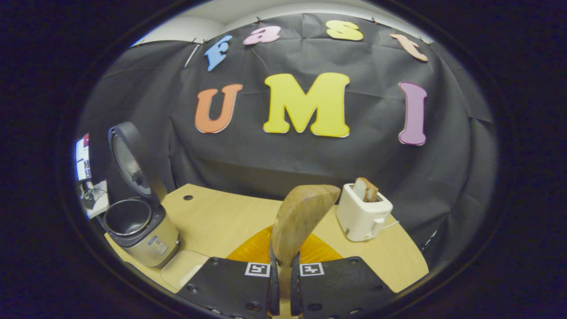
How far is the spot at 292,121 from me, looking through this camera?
555 millimeters
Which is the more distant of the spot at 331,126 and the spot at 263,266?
The spot at 331,126
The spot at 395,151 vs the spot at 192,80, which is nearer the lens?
The spot at 395,151
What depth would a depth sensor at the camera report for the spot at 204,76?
595 millimeters
